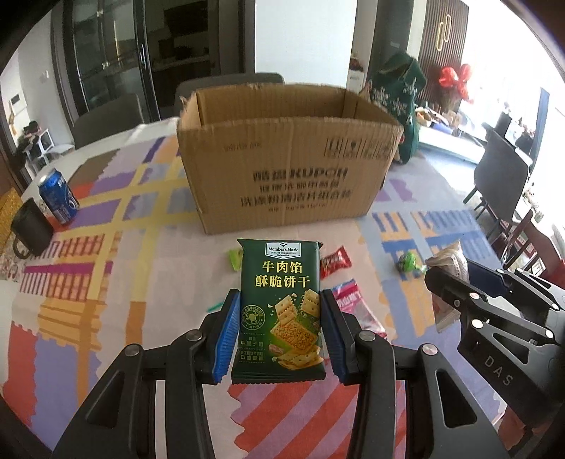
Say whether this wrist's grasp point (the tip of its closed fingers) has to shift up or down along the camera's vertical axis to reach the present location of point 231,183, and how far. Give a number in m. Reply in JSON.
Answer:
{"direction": "up", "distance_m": 0.092}

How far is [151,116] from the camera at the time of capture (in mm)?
1186

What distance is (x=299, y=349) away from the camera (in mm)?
104

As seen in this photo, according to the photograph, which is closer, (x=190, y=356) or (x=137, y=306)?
(x=190, y=356)

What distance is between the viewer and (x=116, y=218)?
288 millimetres

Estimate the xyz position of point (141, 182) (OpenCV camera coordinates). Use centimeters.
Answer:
(-26.6, -11.1, 34.5)

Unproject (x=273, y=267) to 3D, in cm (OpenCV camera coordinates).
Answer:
(-0.3, 1.5, 12.1)

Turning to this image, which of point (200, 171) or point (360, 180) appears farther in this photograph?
point (360, 180)

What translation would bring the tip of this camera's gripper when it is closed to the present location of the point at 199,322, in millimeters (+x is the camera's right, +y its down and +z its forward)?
(-84, 51, 73)

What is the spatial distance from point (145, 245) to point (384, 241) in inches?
13.05

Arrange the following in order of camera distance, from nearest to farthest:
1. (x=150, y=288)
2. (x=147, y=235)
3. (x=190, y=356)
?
(x=190, y=356), (x=150, y=288), (x=147, y=235)

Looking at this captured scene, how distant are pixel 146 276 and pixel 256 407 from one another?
0.20m

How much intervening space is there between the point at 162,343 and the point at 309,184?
0.770 feet

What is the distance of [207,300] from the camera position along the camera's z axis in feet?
0.72

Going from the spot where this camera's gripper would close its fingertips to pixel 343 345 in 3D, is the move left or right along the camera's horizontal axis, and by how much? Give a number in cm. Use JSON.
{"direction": "right", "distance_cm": 2.4}

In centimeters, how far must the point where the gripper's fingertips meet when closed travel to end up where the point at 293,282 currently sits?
1.9

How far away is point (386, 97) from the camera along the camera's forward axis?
31.4cm

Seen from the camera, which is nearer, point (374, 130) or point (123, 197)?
point (374, 130)

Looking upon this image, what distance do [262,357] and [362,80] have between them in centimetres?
378.7

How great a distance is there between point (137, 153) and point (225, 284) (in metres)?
0.43

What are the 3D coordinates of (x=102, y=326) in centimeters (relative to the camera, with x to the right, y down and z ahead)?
(-21.7, 10.5, 18.4)

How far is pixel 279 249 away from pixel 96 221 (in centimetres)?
36.4

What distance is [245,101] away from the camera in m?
0.26

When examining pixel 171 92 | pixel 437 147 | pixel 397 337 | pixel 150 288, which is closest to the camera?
pixel 397 337

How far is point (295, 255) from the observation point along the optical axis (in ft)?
0.41

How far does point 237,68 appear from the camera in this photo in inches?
43.07

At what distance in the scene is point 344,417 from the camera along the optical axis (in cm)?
14.8
